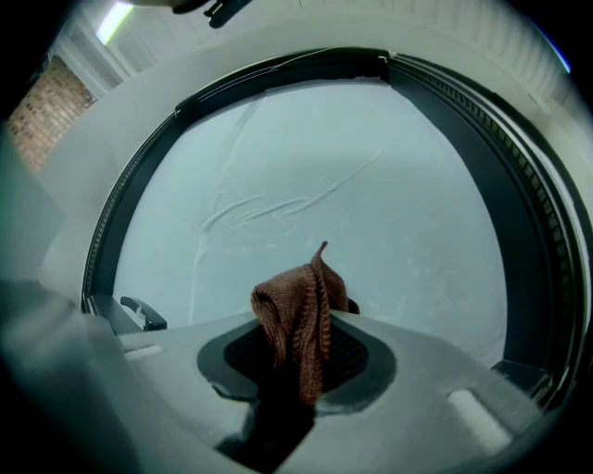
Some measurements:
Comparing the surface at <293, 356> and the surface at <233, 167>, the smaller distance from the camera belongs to the surface at <293, 356>.
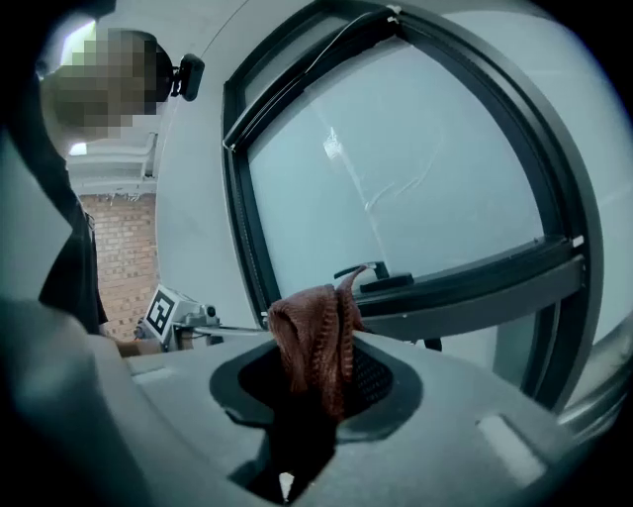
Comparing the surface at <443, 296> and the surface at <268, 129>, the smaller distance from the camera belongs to the surface at <443, 296>.
